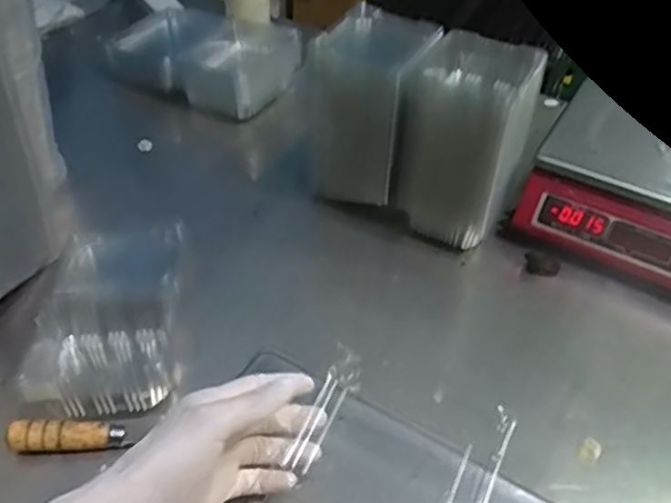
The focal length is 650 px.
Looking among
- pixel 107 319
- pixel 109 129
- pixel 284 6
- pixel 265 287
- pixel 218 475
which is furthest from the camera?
pixel 284 6

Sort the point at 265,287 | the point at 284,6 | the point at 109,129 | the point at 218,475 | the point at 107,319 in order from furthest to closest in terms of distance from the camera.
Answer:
the point at 284,6, the point at 109,129, the point at 265,287, the point at 107,319, the point at 218,475

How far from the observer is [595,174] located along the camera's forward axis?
72.5 cm

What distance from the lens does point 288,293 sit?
0.72m

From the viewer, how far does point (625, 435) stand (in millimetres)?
603

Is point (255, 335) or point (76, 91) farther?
point (76, 91)

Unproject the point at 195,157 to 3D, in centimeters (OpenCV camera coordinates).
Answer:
(-19.8, -13.2, 91.8)

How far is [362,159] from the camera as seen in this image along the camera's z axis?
765 millimetres

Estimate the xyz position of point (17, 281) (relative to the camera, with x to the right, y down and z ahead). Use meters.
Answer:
(-0.331, 0.032, 0.681)

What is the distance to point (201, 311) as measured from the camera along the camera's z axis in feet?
2.21

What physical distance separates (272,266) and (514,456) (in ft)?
1.06

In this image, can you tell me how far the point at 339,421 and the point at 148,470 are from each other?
0.17 metres

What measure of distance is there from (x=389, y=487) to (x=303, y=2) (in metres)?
1.77

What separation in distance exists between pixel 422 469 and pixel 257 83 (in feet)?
2.31

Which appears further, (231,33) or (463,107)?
(231,33)

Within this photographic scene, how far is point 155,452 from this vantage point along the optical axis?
34.3 cm

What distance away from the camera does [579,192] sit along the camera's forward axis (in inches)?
29.20

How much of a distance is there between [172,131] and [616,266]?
628 mm

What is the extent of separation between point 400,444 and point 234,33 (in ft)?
2.57

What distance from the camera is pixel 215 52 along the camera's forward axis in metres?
1.03

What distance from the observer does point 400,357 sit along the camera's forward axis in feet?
2.22

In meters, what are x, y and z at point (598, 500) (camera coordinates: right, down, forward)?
(0.226, 0.214, 0.561)
